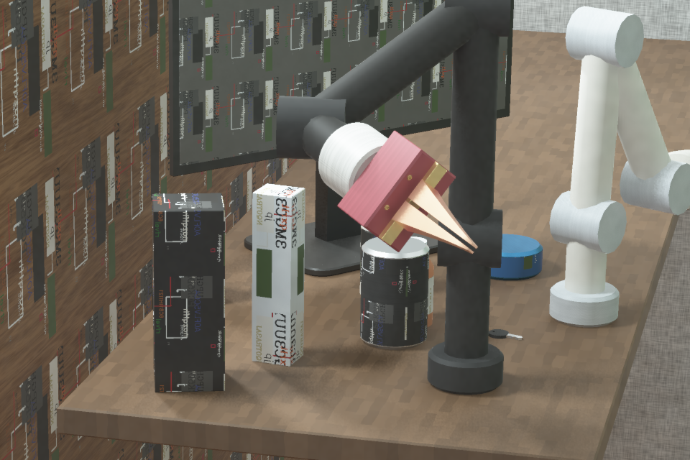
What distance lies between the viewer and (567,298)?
254.7cm

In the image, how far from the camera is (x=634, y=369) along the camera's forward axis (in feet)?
13.919

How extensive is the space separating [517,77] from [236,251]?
3.505 feet

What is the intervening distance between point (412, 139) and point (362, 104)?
1148 millimetres

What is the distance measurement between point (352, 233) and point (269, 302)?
450 millimetres

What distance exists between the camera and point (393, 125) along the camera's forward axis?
2.822m

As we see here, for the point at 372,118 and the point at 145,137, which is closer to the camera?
the point at 372,118

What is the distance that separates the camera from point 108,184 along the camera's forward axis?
2914mm

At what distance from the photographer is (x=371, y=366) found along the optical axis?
7.935ft

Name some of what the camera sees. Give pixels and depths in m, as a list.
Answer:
- can (394,294): 2.448 m
- key (502,334): 2.513 m

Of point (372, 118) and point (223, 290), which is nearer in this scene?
point (223, 290)

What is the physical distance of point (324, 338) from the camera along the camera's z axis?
8.206 ft

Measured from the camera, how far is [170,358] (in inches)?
91.56

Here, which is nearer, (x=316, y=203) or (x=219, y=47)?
(x=219, y=47)

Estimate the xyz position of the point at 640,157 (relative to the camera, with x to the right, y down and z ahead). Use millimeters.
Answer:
(331, -81, 2539)

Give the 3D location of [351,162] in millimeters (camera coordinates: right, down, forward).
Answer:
(6, -63, 2090)

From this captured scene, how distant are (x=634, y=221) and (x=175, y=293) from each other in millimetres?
855

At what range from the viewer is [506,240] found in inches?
108.16
